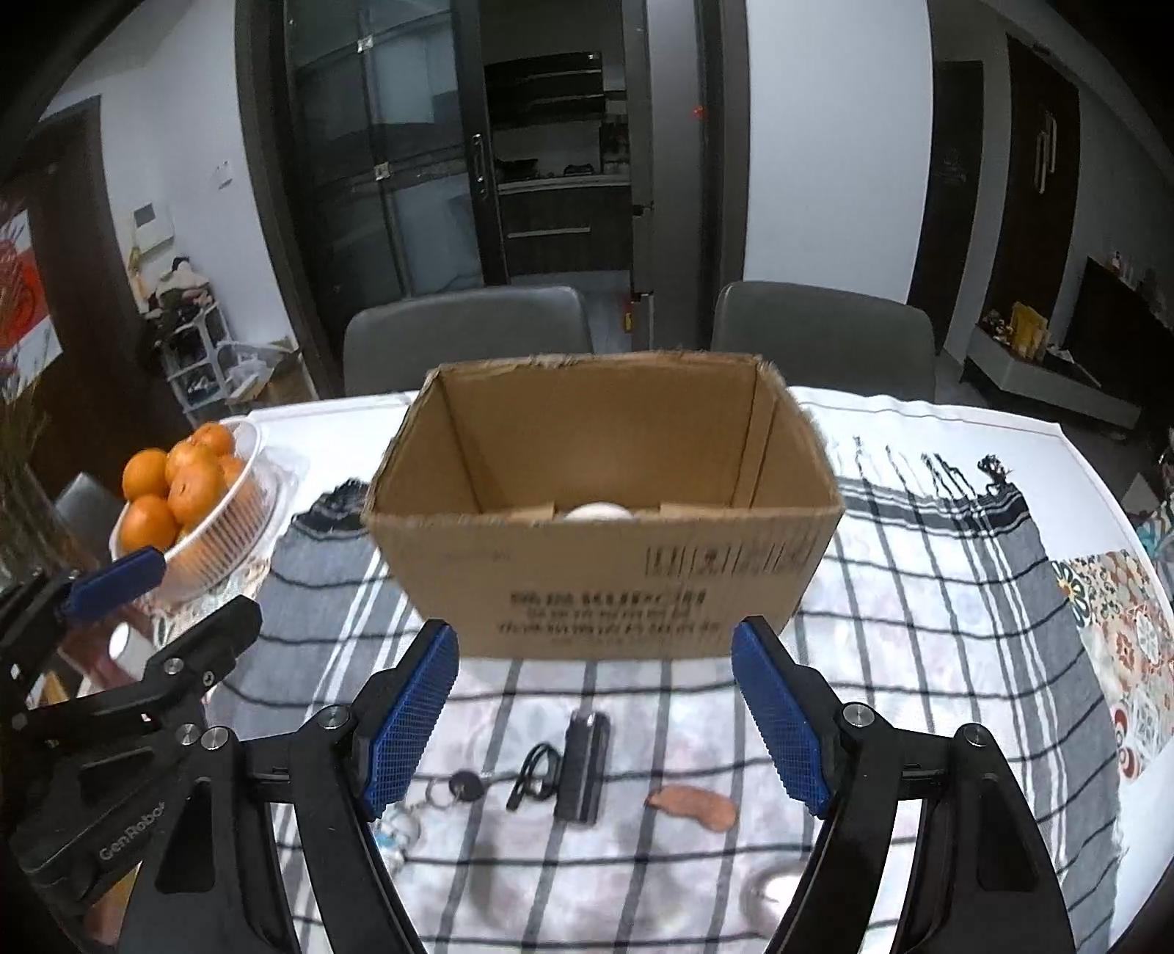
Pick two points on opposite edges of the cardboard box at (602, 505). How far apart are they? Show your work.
Actual span ≈ 19.8 cm
Edges: (601, 355), (604, 657)
Span in the image = √((604 − 601)² + (657 − 355)²) = 302 px
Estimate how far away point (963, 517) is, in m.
0.361
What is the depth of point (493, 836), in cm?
21.5
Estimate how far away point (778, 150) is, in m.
0.869
